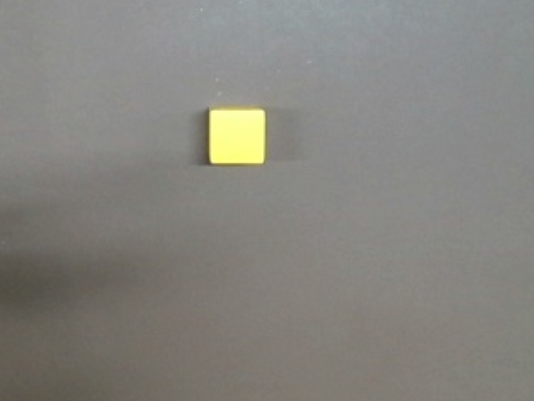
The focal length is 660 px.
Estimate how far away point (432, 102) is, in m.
0.646
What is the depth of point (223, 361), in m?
0.700
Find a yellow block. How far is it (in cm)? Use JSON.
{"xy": [235, 128], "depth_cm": 62.1}
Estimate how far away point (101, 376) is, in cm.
70.7
